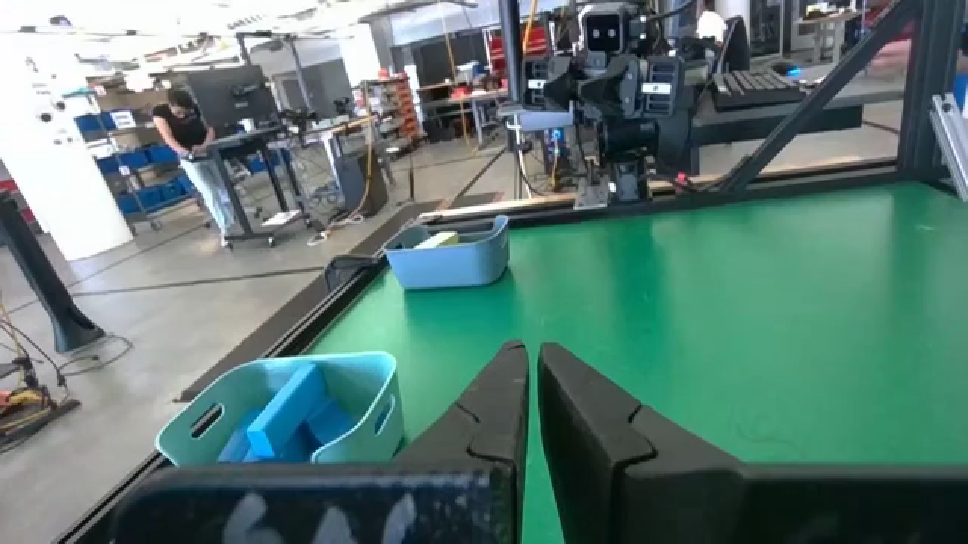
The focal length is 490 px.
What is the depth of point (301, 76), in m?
4.52
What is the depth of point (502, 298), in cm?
54.6
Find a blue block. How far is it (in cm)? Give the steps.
Location: (297, 399)
Edges: (254, 453), (321, 373)
Size in pixels = sqrt((321 - 254)^2 + (453 - 373)^2) = 104 px
Actual size: about 7.0 cm
Depth = focal length * actual size / size in pixels = 490 * 7.0 / 104 = 33.0 cm
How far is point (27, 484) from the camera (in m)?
1.75
